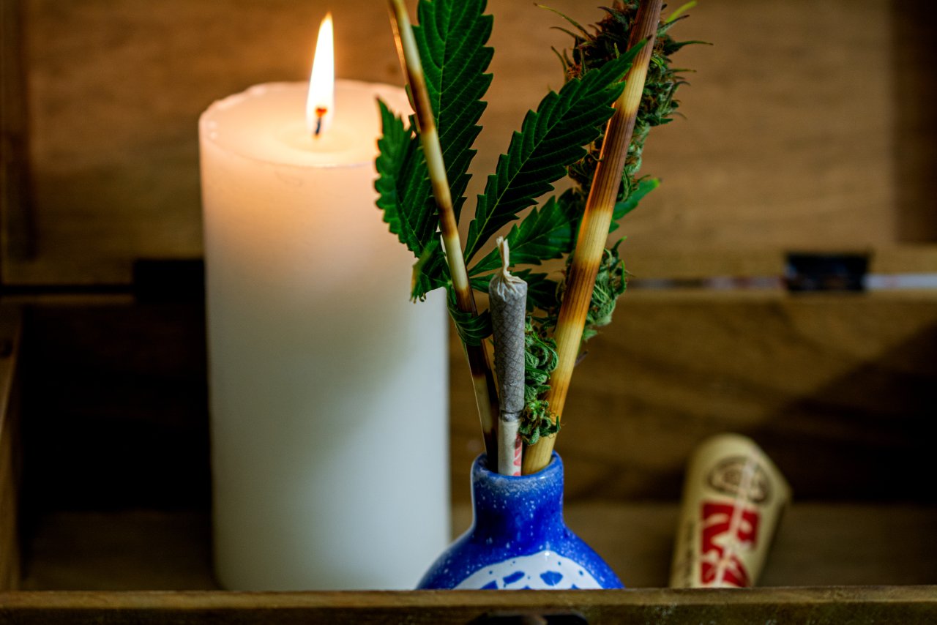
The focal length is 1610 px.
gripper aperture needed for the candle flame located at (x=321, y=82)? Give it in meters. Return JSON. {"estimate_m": 0.008}
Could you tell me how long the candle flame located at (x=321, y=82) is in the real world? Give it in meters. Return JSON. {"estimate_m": 0.037}
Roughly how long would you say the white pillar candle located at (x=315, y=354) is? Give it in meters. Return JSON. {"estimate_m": 0.160}
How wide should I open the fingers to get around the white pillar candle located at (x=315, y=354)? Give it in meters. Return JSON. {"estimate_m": 0.074}
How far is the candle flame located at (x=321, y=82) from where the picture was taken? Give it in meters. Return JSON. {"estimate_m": 0.478}
